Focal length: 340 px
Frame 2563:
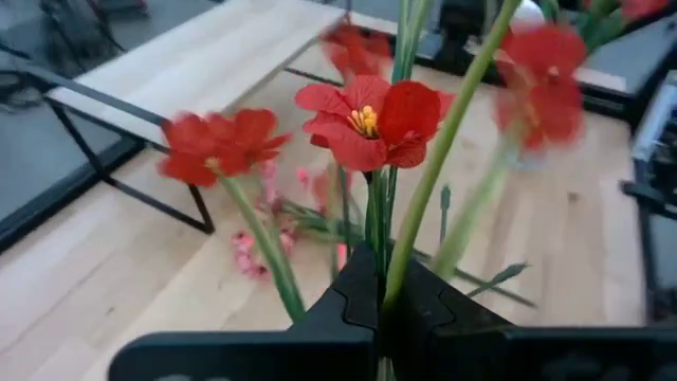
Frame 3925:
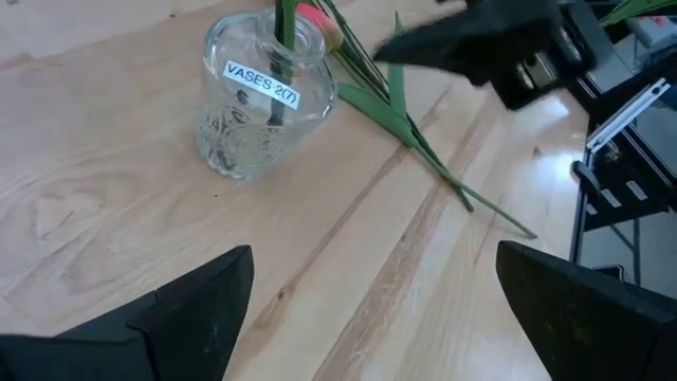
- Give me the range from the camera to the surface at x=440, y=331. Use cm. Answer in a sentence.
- It's about 25.3 centimeters away.
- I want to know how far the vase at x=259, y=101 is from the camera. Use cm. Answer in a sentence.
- It's roughly 15.6 centimeters from the lens.
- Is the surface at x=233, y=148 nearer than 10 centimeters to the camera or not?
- No
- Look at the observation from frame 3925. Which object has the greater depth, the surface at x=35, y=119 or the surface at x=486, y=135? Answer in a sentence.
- It's the surface at x=486, y=135.
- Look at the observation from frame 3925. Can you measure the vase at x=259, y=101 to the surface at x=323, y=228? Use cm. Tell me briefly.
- Roughly 10.8 centimeters.
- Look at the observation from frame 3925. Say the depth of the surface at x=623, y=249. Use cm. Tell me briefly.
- Around 204.8 centimeters.
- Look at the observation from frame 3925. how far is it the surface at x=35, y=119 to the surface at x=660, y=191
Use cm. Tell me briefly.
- About 84.5 centimeters apart.
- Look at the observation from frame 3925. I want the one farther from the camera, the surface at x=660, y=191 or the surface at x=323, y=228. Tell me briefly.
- Looks like the surface at x=660, y=191.
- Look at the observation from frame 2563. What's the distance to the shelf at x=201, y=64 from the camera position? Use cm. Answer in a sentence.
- I'd say 45.4 centimeters.
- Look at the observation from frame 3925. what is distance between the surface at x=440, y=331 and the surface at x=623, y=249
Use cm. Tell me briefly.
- approx 243.9 centimeters
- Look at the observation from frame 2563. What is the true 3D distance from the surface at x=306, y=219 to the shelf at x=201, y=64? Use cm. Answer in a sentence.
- It comes to 25.1 centimeters.
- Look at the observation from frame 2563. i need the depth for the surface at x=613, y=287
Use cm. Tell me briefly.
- About 41.9 centimeters from the camera.
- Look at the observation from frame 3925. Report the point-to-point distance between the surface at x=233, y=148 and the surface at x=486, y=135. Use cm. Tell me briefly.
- Best guess: 31.2 centimeters.
